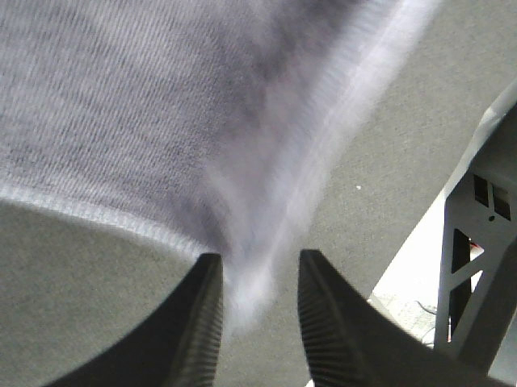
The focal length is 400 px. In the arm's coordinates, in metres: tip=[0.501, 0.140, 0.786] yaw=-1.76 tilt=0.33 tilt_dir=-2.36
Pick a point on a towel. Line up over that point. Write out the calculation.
Towel: at (161, 104)
Going straight down, the gripper lands at: (218, 182)
Gap right in the picture: about -0.020 m
Gap up in the picture: about 0.036 m
Picture right, in the arm's axes = (cos(yaw), sin(yaw)) = (cos(-1.76), sin(-1.76)) = (-0.188, -0.982)
Picture up, in the arm's axes = (-sin(yaw), cos(yaw)) = (0.982, -0.188)
Move = gap right * picture right + gap up * picture up = -0.020 * (-0.188, -0.982) + 0.036 * (0.982, -0.188) = (0.039, 0.013) m
Target = tip + move = (0.501, 0.140) + (0.039, 0.013) = (0.540, 0.153) m
Distance to move = sqrt(0.039^2 + 0.013^2) = 0.041 m
Lined up before the move (within 0.02 m)? 0.041 >= 0.02, so no
